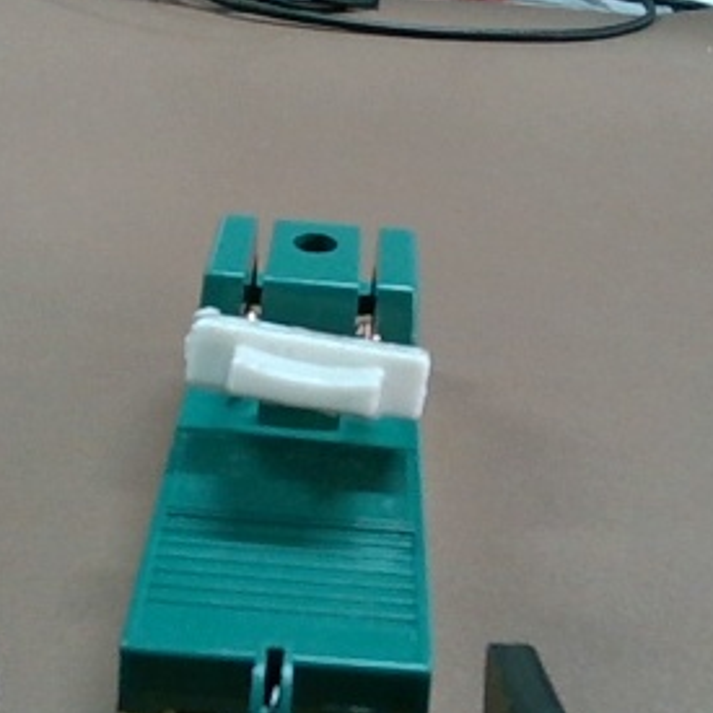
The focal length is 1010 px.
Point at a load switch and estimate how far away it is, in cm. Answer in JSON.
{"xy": [278, 595], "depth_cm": 14.5}
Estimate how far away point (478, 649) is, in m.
0.176
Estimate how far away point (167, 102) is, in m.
0.403
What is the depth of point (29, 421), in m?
0.223
